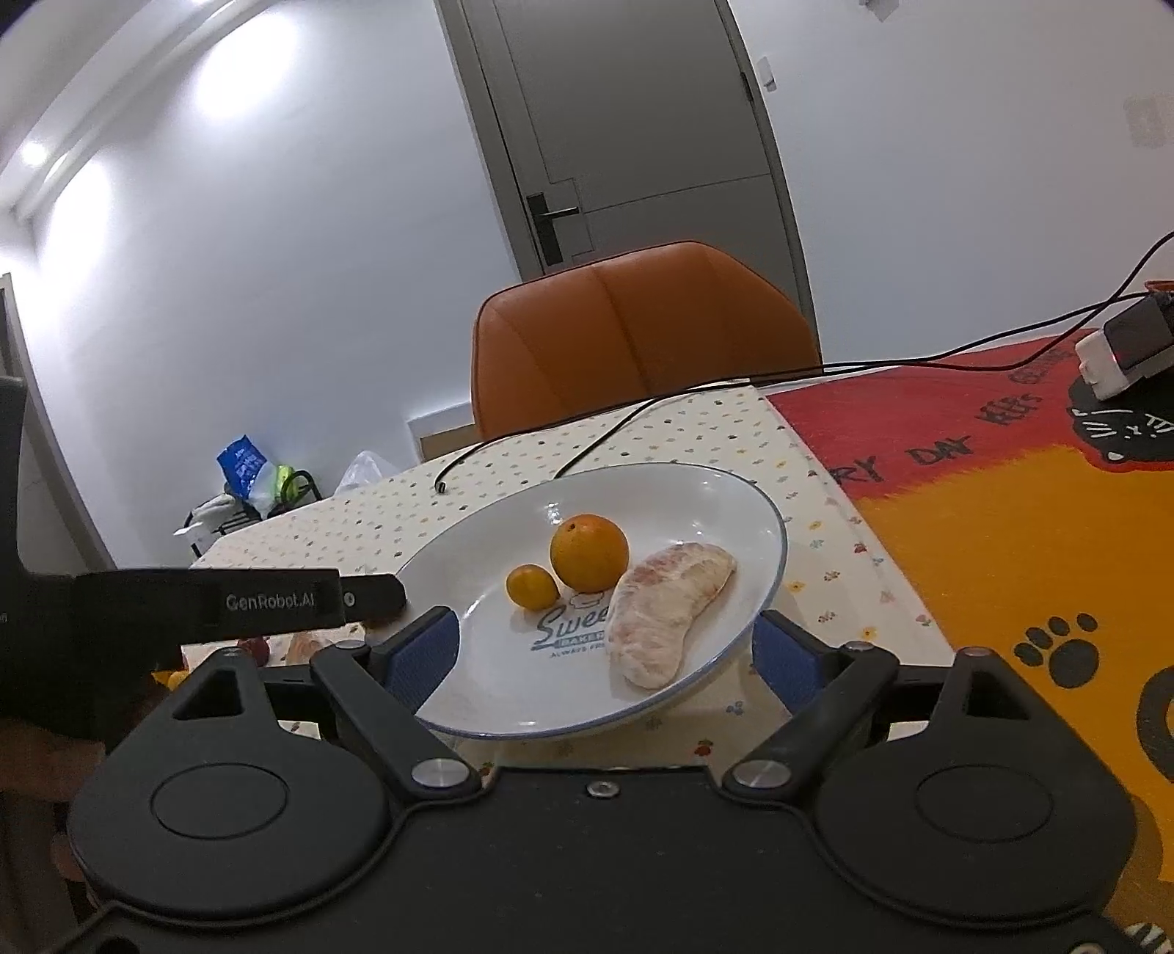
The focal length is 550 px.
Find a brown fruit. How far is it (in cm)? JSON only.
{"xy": [588, 548], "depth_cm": 27.7}
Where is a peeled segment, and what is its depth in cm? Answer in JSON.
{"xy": [666, 591], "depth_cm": 24.5}
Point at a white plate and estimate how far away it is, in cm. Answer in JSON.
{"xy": [527, 674], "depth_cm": 24.5}
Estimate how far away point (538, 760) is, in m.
0.200
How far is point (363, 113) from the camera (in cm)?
138.7
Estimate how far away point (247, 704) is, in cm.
6.3
